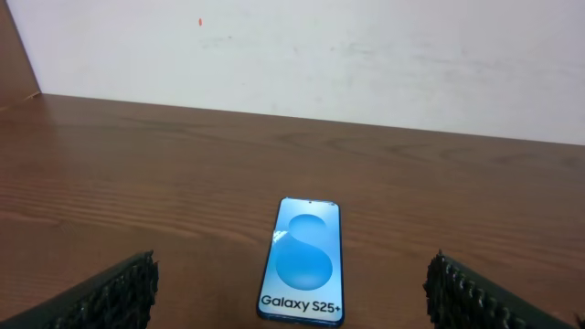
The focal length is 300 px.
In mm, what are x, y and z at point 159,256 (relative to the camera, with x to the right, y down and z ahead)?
(-135, 91, 294)

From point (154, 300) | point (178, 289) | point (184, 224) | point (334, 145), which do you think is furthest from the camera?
point (334, 145)

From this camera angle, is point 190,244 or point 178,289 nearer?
point 178,289

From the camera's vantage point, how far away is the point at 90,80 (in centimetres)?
60.5

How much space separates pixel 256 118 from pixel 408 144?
11.70 inches

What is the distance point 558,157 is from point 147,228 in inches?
27.83

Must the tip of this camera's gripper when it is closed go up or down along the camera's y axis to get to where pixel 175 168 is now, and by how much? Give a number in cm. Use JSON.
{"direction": "up", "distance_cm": 2.8}

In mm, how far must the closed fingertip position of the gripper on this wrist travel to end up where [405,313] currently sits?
219

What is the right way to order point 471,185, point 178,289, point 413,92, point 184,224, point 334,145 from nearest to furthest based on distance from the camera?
point 178,289 < point 184,224 < point 471,185 < point 334,145 < point 413,92

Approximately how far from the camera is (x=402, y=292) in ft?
0.922

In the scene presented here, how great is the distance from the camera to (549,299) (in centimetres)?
28.7

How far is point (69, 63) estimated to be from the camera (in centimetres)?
59.0

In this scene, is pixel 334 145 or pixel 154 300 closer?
pixel 154 300

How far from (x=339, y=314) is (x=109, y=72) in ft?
2.046

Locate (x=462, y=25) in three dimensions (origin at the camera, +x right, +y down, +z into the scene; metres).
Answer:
(0.294, -0.246, 0.517)

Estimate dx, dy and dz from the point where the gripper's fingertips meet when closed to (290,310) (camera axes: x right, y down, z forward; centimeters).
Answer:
(-0.3, 8.8, 15.3)

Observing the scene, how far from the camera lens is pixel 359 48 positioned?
1.792ft

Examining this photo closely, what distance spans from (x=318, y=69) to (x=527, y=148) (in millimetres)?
442

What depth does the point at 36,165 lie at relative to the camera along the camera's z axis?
407mm

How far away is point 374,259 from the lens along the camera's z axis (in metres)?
0.313

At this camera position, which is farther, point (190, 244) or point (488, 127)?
point (488, 127)

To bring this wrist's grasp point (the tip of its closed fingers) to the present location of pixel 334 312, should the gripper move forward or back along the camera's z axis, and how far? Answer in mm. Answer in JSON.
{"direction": "forward", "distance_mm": 154}

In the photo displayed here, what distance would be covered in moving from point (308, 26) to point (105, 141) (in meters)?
0.396

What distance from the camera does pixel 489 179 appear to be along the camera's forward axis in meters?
0.470

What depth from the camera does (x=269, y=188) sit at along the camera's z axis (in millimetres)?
404

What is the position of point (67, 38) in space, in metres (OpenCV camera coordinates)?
(-0.439, -0.243, 0.566)

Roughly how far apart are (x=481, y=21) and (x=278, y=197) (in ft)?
1.545
